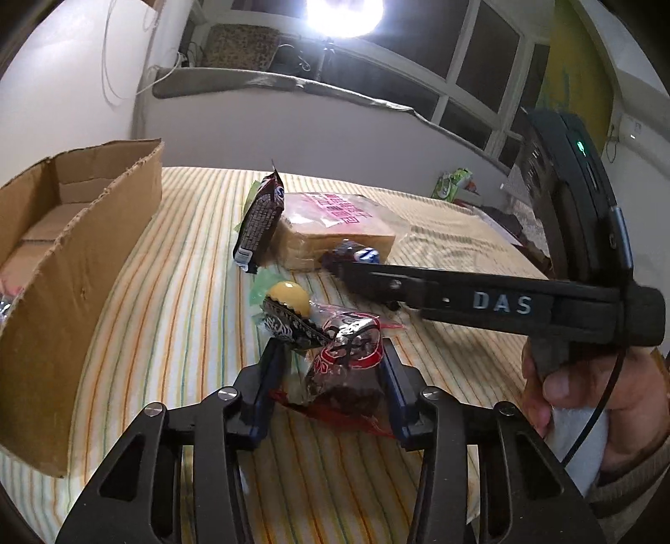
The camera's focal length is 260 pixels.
(1) For my depth test, please say which of point 386,332 and point 405,85 is the farther object.
Solution: point 405,85
(2) Range to point 410,449?
Solution: ~7 cm
(3) Point 256,315 and point 193,335: which is further from the camera?
Solution: point 256,315
(4) What distance separates point 410,449 from point 193,335?
Solution: ~11 cm
(5) From the camera, how far is point 321,464?
Solution: ~9 cm
(6) Give the depth of point 273,451 relative to the camera.
Solution: ~9 cm
